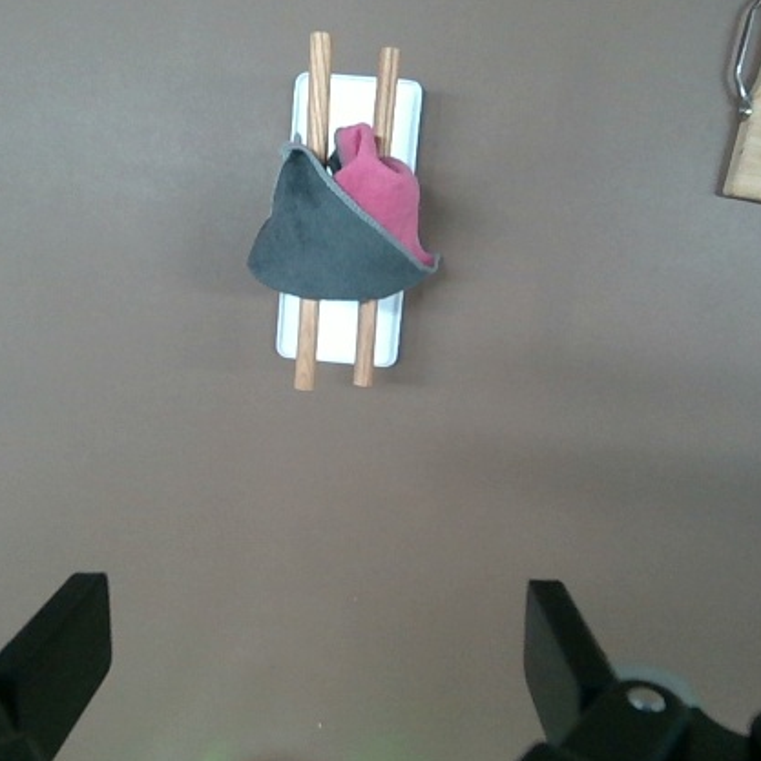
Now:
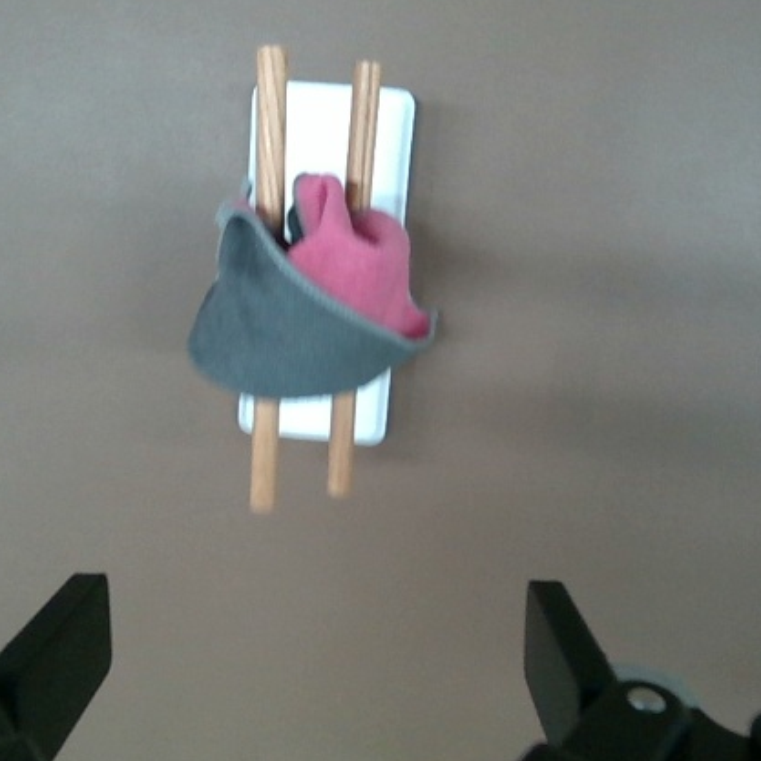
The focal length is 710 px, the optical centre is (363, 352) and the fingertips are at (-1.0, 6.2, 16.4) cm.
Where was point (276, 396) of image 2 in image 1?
[317, 297]
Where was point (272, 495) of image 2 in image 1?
[312, 379]
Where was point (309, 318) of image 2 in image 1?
[348, 226]
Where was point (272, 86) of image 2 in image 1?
[321, 62]
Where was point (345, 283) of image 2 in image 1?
[375, 202]
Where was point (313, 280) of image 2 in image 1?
[352, 197]
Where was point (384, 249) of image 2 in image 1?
[404, 177]
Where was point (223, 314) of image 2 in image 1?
[280, 229]
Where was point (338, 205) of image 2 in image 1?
[370, 143]
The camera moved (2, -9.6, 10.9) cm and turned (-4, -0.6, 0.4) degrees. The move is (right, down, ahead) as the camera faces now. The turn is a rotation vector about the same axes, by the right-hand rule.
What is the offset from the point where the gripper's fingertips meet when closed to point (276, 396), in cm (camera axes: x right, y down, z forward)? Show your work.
In image 1: (317, 297)
Lens distortion: small
Corrected for the turn = (317, 297) rotated by (4, 0.6, -0.4) degrees = (324, 247)
Parallax in y = 247 − 396 = -149 px
Pixels from centre = 247 − 352 = -105 px
Depth = (focal length × move down − pixels from centre × move ahead) / parallax = (710 × (-9.6) − (-105) × 10.9) / (-149) = (-6816 − (-1144.5)) / (-149) = -5671.5 / (-149) = 38.1 cm
Right of the camera = (x − centre x) × depth / focal length = (276 − 363) × 38.1 / 710 = -4.7 cm
Down from the camera = (y − centre y) × depth / focal length = (396 − 352) × 38.1 / 710 = 2.4 cm
Offset = (right, down, depth) − fingertips = (-4.7, 2.4, 38.1) − (-1.0, 6.2, 16.4) = (-3.7, -3.8, 21.7) cm
Would the fingertips close on that exact spot? no
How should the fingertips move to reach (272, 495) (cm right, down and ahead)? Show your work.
In image 1: (312, 379)
Lens distortion: small
Corrected for the turn = (312, 379) rotated by (4, 0.6, -0.4) degrees = (319, 330)
Parallax in y = 330 − 495 = -165 px
Pixels from centre = 330 − 352 = -22 px
Depth = (focal length × move down − pixels from centre × move ahead) / parallax = (710 × (-9.6) − (-22) × 10.9) / (-165) = (-6816 − (-239.8)) / (-165) = -6576.2 / (-165) = 39.9 cm
Right of the camera = (x − centre x) × depth / focal length = (272 − 363) × 39.9 / 710 = -5.1 cm
Down from the camera = (y − centre y) × depth / focal length = (495 − 352) × 39.9 / 710 = 8.0 cm
Offset = (right, down, depth) − fingertips = (-5.1, 8.0, 39.9) − (-1.0, 6.2, 16.4) = (-4.1, 1.8, 23.5) cm
Would the fingertips close on that exact spot? no
